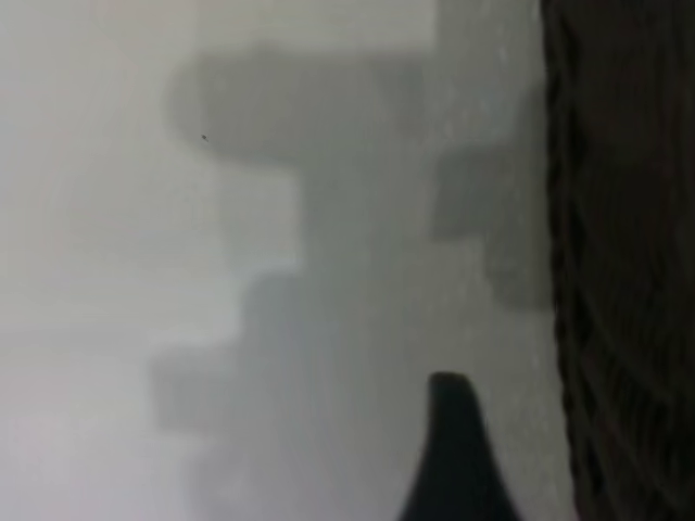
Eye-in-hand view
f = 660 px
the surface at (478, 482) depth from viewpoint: 3.5 inches
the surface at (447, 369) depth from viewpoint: 8.1 inches
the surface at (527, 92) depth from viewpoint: 7.8 inches
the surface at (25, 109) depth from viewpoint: 7.4 inches
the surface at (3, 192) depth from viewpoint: 7.5 inches
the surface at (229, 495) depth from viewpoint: 8.1 inches
